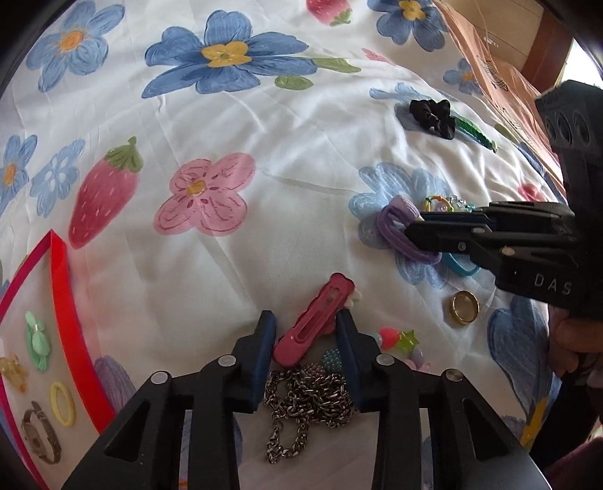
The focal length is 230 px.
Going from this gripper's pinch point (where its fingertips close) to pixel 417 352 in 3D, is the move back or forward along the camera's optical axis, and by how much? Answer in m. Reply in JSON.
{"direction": "back", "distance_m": 0.020}

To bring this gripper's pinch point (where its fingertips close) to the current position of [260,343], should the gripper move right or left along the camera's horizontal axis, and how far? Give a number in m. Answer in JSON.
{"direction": "left", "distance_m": 0.018}

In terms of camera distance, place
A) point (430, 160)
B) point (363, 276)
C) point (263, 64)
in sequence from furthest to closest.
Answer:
point (263, 64) > point (430, 160) > point (363, 276)

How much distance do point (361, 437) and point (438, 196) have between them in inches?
6.99

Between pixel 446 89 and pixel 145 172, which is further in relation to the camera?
pixel 446 89

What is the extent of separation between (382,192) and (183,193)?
149mm

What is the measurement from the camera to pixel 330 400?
100mm

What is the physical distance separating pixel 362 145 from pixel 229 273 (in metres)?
0.153

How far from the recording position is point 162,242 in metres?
0.137

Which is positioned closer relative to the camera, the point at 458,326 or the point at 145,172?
the point at 458,326

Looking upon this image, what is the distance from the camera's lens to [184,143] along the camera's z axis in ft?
0.570

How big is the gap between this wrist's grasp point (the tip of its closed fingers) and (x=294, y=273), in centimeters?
2.7

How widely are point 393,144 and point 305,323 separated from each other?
0.178 meters

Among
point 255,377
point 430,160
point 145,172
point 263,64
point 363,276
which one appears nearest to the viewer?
point 255,377

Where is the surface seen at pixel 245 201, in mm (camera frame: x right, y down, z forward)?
(-41, -39, 152)

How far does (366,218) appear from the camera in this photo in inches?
5.85

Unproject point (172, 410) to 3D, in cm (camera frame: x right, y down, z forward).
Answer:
(-4.4, 5.0, 5.5)

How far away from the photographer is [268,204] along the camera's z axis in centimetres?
15.2

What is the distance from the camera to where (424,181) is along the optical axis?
0.172 m

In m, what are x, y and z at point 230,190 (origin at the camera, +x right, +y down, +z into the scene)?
(-0.053, -0.049, 0.155)

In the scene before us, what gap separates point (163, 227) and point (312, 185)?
111 mm

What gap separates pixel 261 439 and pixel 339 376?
53mm

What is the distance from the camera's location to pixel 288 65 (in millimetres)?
258

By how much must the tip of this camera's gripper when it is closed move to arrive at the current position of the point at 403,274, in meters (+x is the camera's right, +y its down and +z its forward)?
(0.061, -0.025, 0.004)

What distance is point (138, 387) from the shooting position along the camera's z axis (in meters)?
0.096

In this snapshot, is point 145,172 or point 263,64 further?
point 263,64

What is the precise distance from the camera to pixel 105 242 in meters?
0.138
